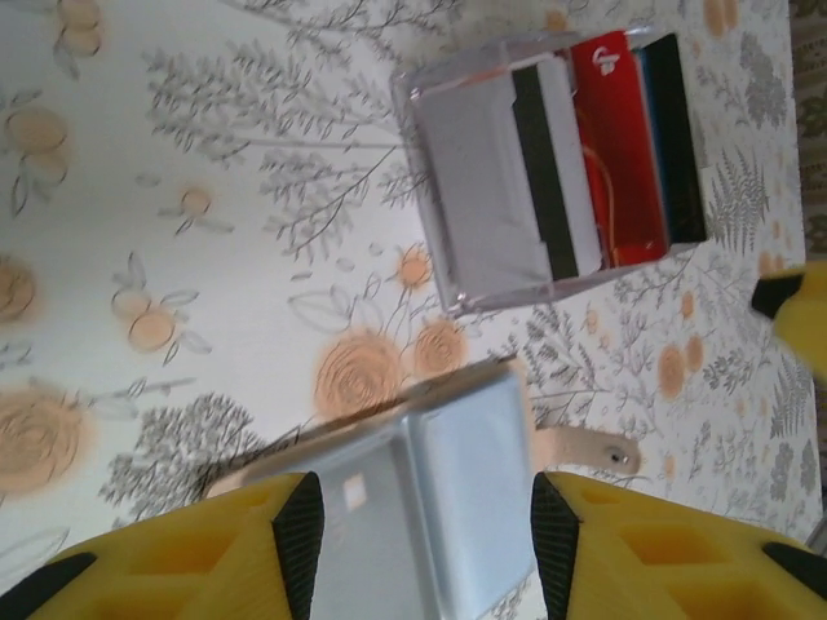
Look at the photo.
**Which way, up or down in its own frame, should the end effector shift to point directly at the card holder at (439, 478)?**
It's down.

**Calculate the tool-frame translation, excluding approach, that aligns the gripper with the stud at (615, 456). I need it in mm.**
You'd move 89 mm right and 90 mm down.

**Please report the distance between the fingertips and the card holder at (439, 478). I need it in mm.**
117 mm away.

